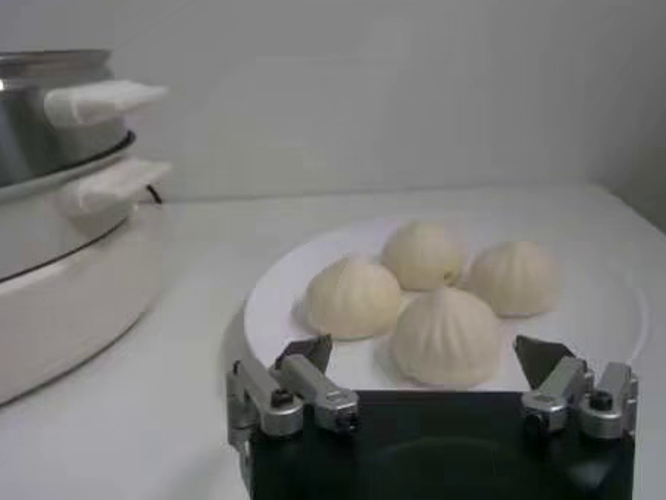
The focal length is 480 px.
In the real world, how long is the handle near (91, 105)?
3 in
Along the viewing direction, how far away is the plate near (597, 319)?
16 in
